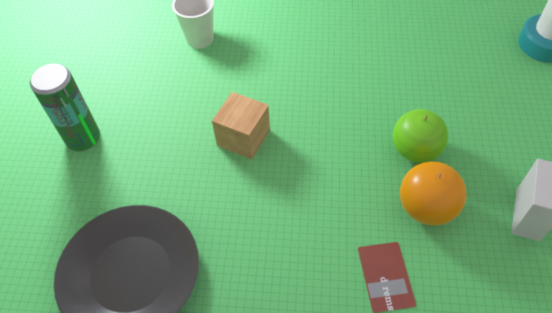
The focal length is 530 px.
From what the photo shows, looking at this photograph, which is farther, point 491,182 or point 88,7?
point 88,7

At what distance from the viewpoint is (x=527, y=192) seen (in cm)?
66.0

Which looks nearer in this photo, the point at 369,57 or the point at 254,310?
the point at 254,310

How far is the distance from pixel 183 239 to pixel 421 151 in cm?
33.3

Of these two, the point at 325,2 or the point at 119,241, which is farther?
the point at 325,2

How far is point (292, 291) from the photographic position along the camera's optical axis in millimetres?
651

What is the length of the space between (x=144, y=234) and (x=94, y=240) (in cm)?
6.4

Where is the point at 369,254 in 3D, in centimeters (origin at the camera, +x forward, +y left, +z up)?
(67.4, -11.9, -12.5)

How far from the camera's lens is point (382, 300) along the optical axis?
640mm

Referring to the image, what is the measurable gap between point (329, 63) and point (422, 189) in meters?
0.30

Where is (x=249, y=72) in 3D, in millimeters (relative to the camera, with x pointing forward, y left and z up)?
(861, 43, 137)

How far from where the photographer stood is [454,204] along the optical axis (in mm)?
643

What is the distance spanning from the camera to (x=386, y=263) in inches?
26.25

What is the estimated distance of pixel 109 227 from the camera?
0.69 meters

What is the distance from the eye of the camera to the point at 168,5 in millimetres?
961

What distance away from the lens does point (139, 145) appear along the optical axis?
784mm

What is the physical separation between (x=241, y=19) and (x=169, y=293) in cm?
50.4
